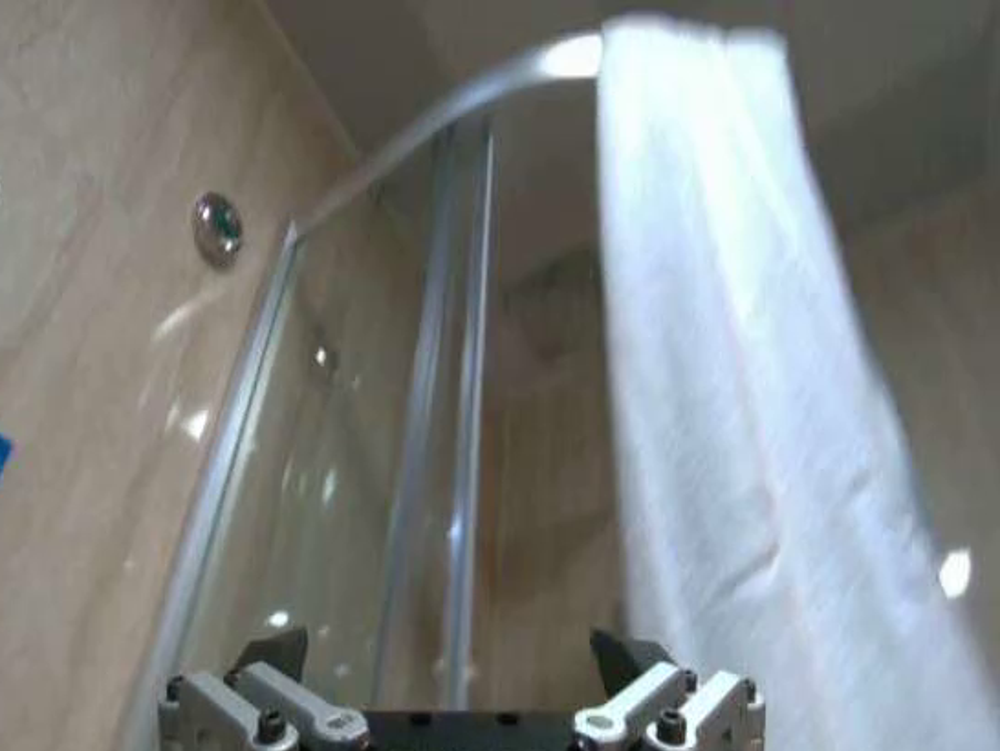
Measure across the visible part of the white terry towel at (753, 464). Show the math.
Physical size: about 23.7 cm
Opposite edges: (621, 508), (895, 419)
Apparent size = sqrt((895 - 621)^2 + (508 - 419)^2) = 288 px
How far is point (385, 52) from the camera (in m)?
1.269
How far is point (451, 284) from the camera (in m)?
0.771
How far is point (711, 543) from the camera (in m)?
0.420
